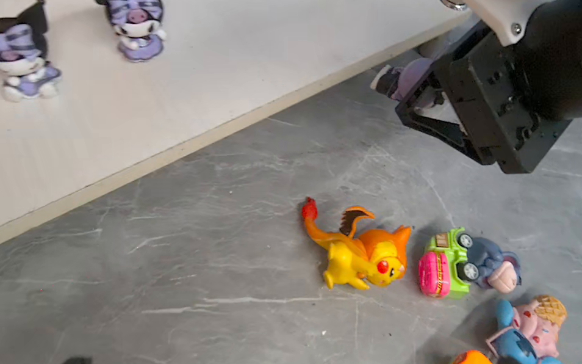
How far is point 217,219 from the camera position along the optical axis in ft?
1.064

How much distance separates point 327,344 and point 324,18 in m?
0.250

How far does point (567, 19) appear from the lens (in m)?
0.177

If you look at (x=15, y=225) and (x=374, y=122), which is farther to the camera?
(x=374, y=122)

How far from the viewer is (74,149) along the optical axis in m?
0.261

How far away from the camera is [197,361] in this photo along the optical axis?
10.93 inches

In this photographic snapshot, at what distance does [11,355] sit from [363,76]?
0.357 metres

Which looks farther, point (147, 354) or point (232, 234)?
point (232, 234)

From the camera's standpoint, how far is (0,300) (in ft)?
0.904

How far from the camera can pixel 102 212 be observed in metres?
0.313

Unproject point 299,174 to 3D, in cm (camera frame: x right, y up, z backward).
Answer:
(0.8, 0.7, -35.6)

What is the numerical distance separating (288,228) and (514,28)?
0.672ft

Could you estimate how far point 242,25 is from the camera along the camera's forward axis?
0.336 metres

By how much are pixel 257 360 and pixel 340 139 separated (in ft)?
0.621

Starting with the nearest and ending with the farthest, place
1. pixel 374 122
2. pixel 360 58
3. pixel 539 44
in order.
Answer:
pixel 539 44 < pixel 360 58 < pixel 374 122

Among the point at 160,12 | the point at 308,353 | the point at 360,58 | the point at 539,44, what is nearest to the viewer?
the point at 539,44

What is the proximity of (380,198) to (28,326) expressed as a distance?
26.9 centimetres

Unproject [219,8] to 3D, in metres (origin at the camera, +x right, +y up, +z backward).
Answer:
(-0.061, 0.139, -0.341)

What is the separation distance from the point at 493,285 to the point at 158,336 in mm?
248

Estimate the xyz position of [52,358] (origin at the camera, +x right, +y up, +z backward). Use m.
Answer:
(-0.148, -0.101, -0.266)

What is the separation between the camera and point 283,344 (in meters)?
0.291

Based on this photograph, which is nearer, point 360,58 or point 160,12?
point 160,12

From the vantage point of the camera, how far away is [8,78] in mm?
259
